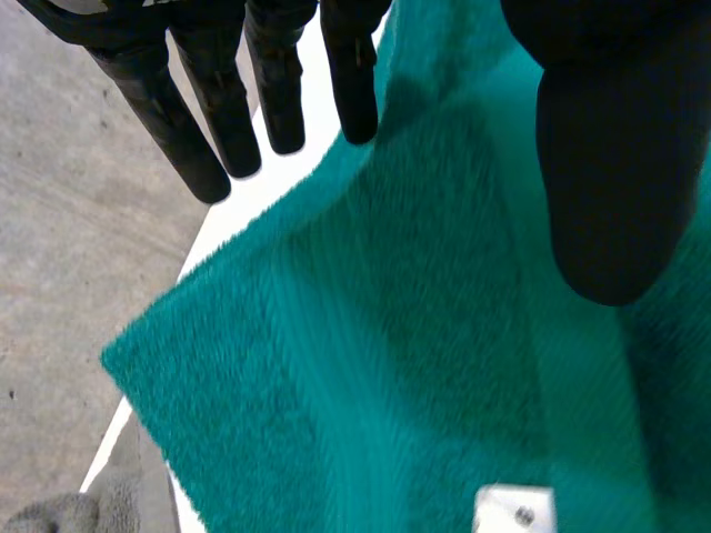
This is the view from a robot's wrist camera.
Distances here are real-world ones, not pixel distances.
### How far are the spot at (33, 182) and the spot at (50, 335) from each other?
Estimated: 16.6 cm.

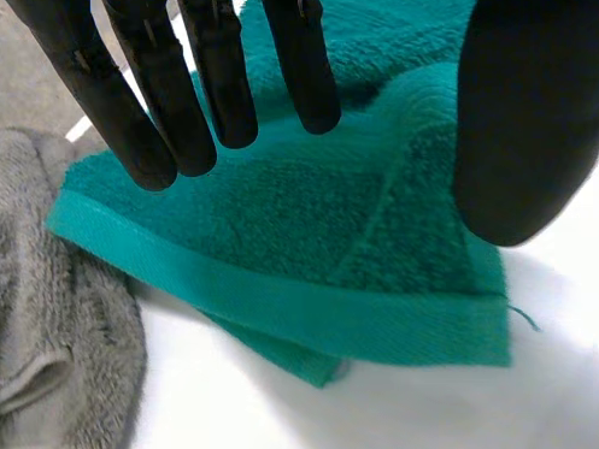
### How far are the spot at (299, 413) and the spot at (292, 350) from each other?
Estimated: 1.9 cm.

